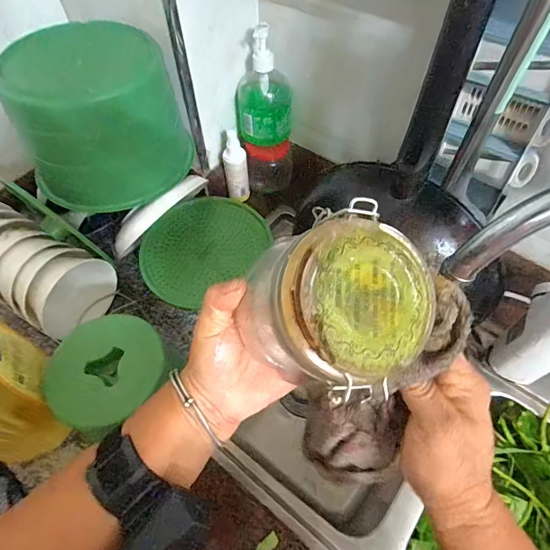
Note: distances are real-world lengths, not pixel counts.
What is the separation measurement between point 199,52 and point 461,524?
1.852 ft

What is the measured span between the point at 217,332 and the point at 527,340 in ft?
1.254

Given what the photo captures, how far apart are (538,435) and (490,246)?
43.6cm

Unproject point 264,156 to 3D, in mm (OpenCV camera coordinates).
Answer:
(-18, -199, 640)

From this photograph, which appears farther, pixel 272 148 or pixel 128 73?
pixel 272 148

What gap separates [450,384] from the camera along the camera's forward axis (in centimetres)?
23.4

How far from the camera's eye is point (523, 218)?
0.244m

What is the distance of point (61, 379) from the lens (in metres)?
0.407

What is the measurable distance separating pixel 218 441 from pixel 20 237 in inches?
15.98

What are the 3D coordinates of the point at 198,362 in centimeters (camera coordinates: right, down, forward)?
(-5.5, 6.3, 27.6)

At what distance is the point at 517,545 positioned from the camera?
0.756 ft

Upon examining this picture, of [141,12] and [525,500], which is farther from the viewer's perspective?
[525,500]

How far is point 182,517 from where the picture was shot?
1.427 feet

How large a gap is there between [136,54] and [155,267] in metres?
0.251

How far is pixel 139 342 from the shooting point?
0.420m

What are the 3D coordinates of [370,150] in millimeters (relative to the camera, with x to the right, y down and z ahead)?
(151, -196, 599)

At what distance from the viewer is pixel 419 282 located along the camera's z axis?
0.711ft

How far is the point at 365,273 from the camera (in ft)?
0.683

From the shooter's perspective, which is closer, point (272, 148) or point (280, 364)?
point (280, 364)

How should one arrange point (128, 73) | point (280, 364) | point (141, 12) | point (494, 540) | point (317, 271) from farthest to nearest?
point (141, 12) → point (128, 73) → point (280, 364) → point (494, 540) → point (317, 271)

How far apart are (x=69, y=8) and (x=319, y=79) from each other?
0.389 meters

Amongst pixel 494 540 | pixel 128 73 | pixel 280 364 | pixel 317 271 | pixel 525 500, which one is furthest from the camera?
pixel 525 500

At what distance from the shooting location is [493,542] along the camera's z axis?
22.4cm
